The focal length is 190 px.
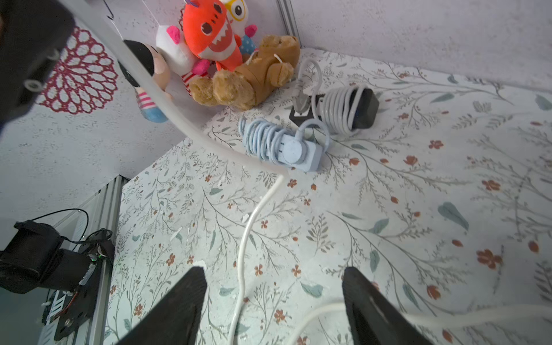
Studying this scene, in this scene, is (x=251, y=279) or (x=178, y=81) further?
(x=178, y=81)

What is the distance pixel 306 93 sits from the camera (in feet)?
1.575

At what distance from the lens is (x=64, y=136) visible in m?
0.529

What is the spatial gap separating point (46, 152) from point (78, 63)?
249 mm

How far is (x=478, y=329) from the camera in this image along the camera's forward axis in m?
0.165

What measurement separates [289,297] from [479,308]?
0.179 m

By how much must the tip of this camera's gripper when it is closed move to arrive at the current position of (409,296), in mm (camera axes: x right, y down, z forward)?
(136, 69, 99)

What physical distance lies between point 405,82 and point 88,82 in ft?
2.442

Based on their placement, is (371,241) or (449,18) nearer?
(371,241)

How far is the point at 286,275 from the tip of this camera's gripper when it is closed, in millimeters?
176

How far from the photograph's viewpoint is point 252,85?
477 millimetres

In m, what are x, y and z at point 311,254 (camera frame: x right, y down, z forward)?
(0.050, 0.105, 0.254)

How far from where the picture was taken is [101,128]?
1.833 ft

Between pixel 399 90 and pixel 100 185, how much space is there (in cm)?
86.5

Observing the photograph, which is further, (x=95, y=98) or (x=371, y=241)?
(x=95, y=98)

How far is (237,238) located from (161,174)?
34.6 cm

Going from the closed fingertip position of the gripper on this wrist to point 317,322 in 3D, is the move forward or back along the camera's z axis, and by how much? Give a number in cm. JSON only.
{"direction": "forward", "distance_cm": 11.6}

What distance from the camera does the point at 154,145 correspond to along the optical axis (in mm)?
651

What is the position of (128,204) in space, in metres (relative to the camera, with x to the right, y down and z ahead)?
(-0.386, 0.087, 0.511)

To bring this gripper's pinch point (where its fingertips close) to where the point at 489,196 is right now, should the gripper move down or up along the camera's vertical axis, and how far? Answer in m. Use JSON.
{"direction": "up", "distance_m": 0.022}

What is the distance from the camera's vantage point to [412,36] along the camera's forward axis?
38.1 centimetres

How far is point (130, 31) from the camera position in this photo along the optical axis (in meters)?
0.484

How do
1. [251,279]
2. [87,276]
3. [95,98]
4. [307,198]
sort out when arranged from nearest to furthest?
[251,279] < [307,198] < [87,276] < [95,98]

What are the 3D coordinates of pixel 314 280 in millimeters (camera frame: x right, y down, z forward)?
(49, 127, 236)

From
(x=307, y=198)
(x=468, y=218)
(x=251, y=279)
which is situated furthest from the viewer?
(x=307, y=198)

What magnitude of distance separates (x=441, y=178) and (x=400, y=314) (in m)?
0.249

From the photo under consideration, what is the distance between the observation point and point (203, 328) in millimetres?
255
